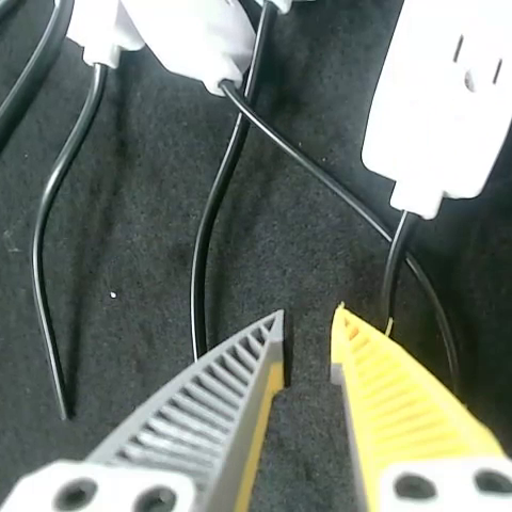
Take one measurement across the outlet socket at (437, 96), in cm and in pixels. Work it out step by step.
True size ≈ 3.4 cm
Opposite edges: (380, 77), (510, 120)
Apparent size = √((510 − 380)² + (120 − 77)²) = 137 px
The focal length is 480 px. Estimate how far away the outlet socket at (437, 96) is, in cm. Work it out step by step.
Distance from the camera = focal length × true size ÷ apparent size = 480 × 3.4 ÷ 137 = 11.9 cm
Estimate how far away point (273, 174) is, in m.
0.154
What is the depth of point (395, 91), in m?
0.122
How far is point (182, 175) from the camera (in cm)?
16.5
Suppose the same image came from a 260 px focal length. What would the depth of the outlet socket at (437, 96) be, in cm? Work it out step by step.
Distance from the camera = focal length × true size ÷ apparent size = 260 × 3.4 ÷ 137 = 6.5 cm
